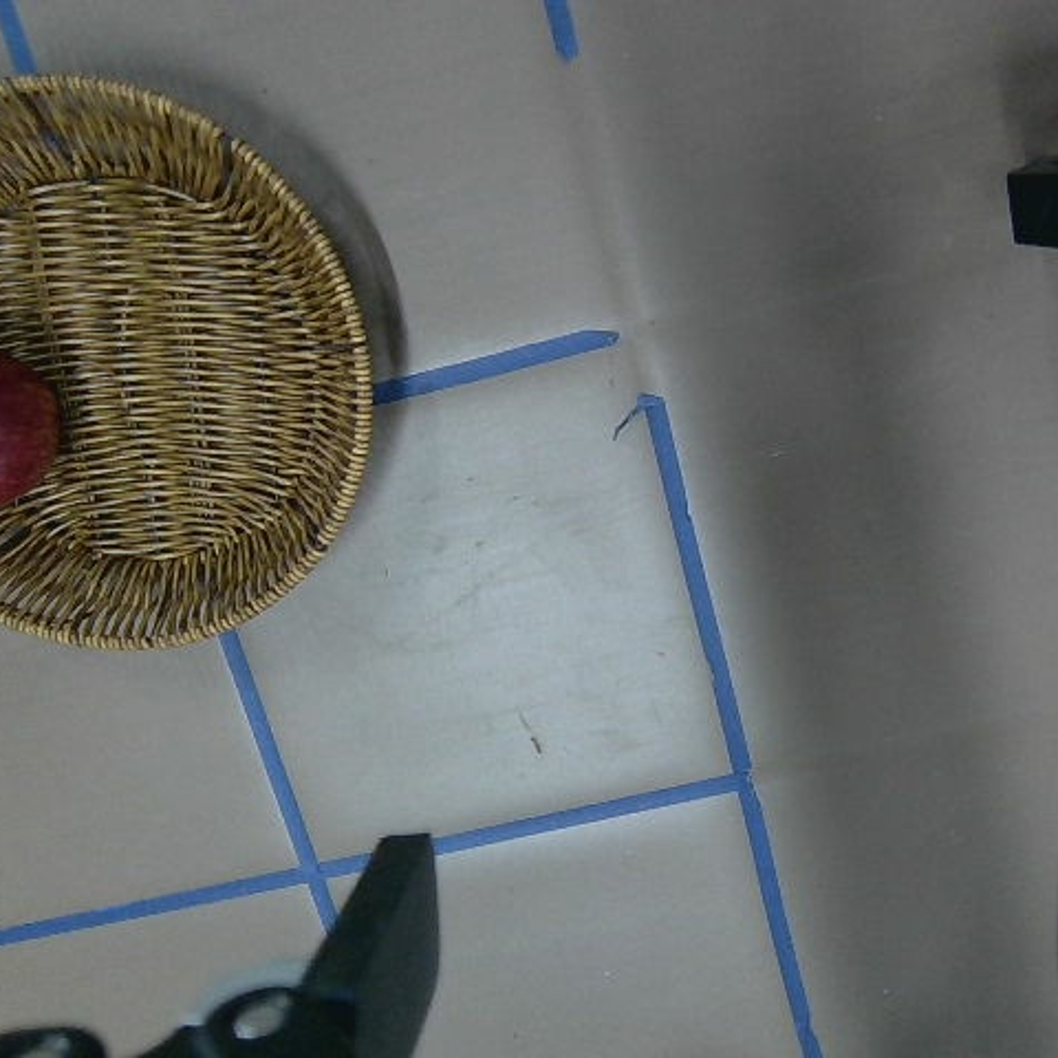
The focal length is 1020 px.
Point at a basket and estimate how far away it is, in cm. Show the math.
Location: (120, 243)
Edges: (152, 93), (152, 646)
Size in the image = 646 - 93 = 553 px
True size ~ 24.5 cm
Depth = focal length * true size / size in the image = 1020 * 24.5 / 553 = 45.2 cm
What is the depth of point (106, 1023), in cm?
56.0
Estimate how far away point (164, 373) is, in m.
0.475
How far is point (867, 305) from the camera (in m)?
0.472
